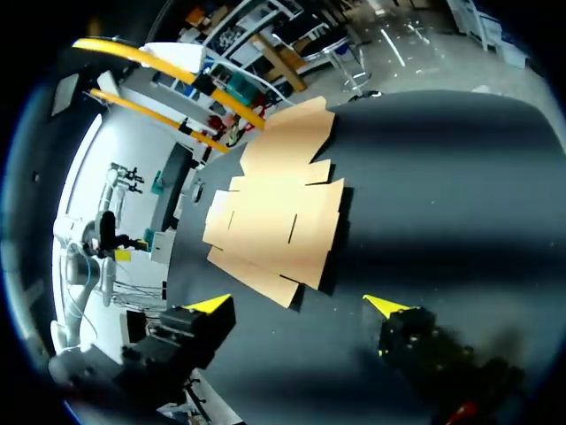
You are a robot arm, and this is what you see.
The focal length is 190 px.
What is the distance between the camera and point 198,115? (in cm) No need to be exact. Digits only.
258

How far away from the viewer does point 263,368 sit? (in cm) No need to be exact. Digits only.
24

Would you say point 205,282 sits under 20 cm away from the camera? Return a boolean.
false

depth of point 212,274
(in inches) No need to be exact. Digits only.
16

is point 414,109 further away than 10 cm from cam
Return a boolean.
true

